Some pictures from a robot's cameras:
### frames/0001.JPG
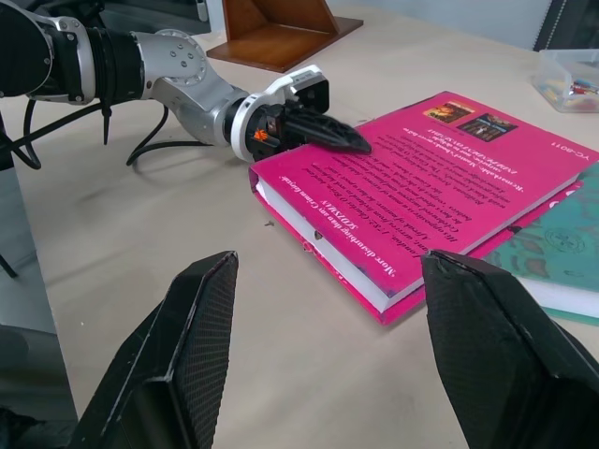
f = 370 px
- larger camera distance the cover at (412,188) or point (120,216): point (120,216)
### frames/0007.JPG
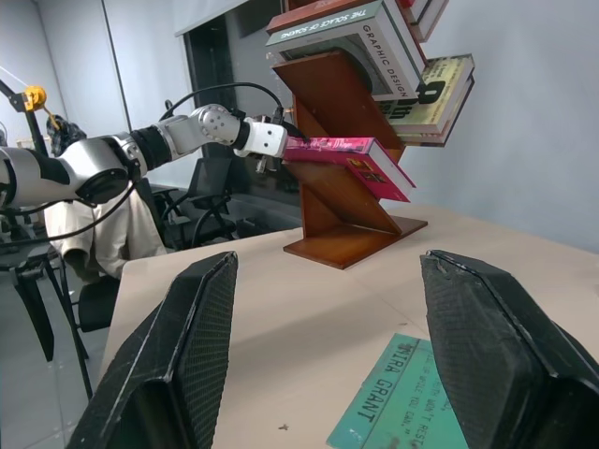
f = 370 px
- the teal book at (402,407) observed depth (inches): 12.3
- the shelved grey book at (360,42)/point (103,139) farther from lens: shelved grey book at (360,42)
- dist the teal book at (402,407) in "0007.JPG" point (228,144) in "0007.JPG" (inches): 17.4
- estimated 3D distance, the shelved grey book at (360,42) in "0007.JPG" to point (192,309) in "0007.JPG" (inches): 22.3
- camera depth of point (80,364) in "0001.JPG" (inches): 9.6
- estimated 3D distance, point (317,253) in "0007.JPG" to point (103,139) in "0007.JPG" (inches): 16.1
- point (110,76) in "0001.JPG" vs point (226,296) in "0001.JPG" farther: point (110,76) in "0001.JPG"
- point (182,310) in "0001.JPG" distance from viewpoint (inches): 2.8
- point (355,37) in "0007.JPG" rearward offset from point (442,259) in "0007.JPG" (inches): 17.8
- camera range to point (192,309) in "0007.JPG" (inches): 2.8
